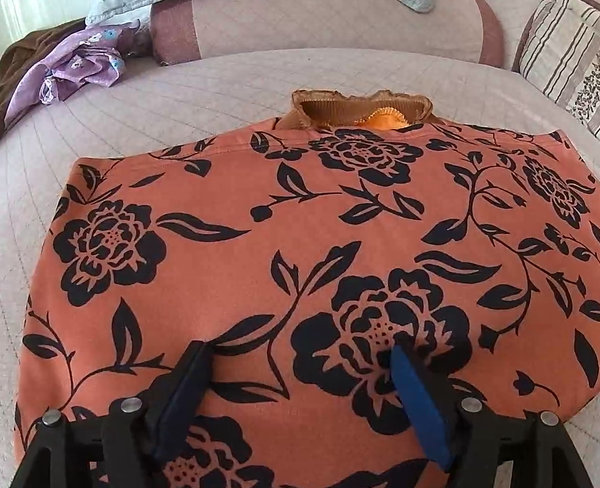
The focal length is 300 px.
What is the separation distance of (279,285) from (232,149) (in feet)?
0.40

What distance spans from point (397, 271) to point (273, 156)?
0.380 ft

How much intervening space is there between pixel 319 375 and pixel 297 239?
0.229ft

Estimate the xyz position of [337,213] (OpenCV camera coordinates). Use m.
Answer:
(0.021, -0.017, 0.162)

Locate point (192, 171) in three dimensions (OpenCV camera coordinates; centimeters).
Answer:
(-7.3, -5.1, 18.9)

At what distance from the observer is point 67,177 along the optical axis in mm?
243

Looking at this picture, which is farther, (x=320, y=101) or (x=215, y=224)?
(x=320, y=101)

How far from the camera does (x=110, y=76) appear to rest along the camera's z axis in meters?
0.41

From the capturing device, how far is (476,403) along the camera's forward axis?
0.222 ft

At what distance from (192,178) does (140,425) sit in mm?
155

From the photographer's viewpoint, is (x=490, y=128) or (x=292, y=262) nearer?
(x=292, y=262)

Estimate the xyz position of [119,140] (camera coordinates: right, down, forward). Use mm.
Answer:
(-208, -124, 282)

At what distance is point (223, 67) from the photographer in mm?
417

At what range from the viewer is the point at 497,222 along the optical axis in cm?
15.6

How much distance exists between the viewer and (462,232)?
151 millimetres

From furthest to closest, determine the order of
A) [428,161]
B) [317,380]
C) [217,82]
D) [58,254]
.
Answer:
[217,82], [428,161], [58,254], [317,380]

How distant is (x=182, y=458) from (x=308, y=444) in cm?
4.8

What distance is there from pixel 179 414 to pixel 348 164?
173 mm

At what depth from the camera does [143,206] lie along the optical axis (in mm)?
166

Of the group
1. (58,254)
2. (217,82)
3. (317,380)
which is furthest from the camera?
(217,82)

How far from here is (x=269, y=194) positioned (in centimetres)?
17.2

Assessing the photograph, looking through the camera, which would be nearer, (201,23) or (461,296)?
(461,296)

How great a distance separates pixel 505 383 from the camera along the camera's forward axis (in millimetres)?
98
